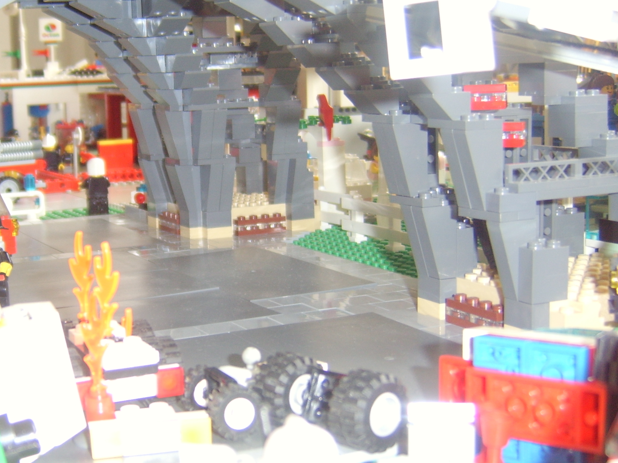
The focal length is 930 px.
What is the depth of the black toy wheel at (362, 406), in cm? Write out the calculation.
Edge pixels: (368, 369), (369, 452)
Actual size ~ 2.2 cm
Size in pixels = sqrt((369 - 368)**2 + (452 - 369)**2) = 83 px
Depth = focal length * actual size / size in pixels = 930 * 2.2 / 83 = 24.7 cm
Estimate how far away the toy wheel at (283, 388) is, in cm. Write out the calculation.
Edge pixels: (278, 352), (278, 426)
Actual size ~ 2.1 cm
Size in pixels = 426 - 352 = 74 px
Depth = focal length * actual size / size in pixels = 930 * 2.1 / 74 = 26.4 cm
